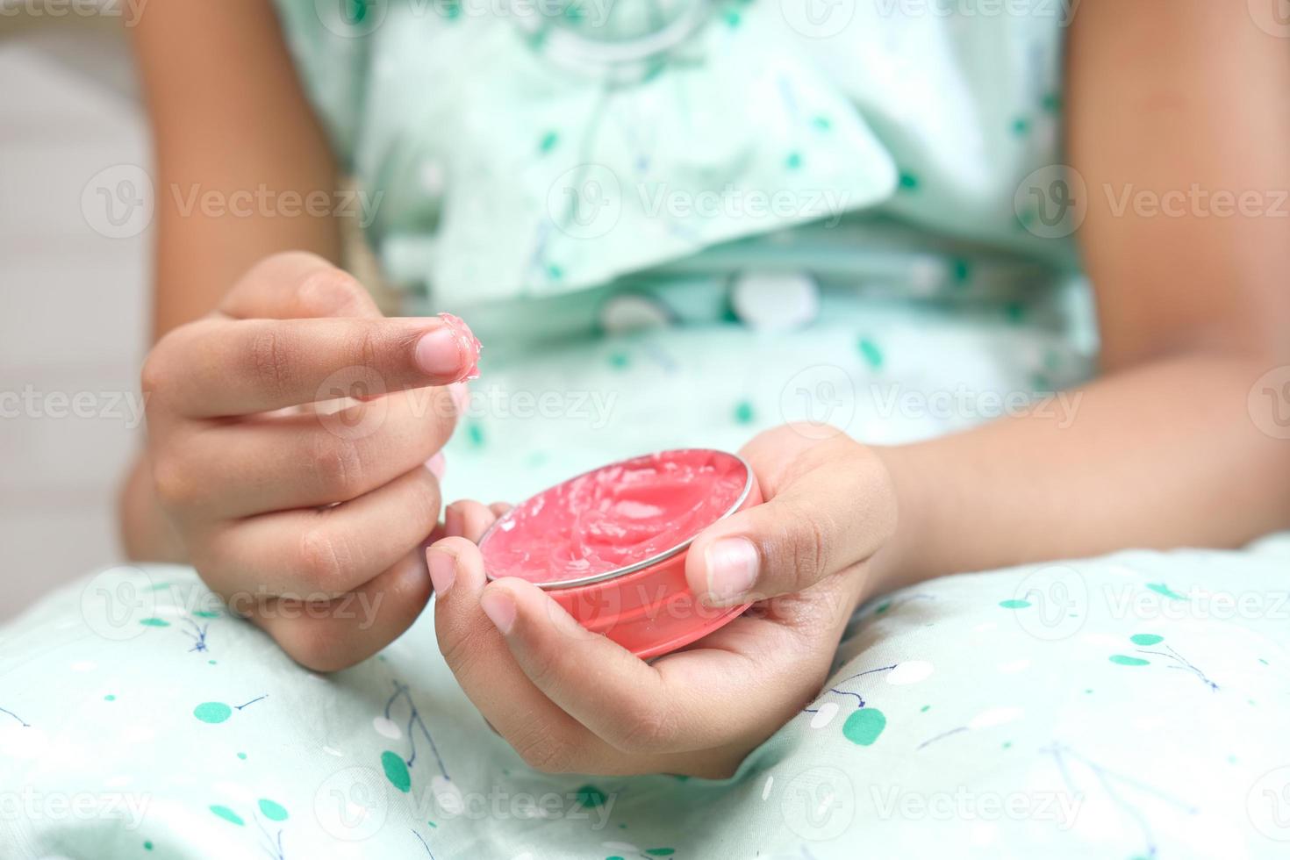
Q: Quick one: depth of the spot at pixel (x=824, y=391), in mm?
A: 396 millimeters
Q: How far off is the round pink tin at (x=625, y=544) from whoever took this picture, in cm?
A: 28.9 centimeters
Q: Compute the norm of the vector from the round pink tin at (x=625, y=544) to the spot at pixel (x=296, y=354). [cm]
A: 6.9 centimeters
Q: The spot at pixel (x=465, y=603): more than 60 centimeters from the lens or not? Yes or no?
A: No
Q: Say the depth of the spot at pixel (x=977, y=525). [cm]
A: 33.6 centimeters
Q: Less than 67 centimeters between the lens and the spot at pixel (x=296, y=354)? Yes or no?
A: Yes
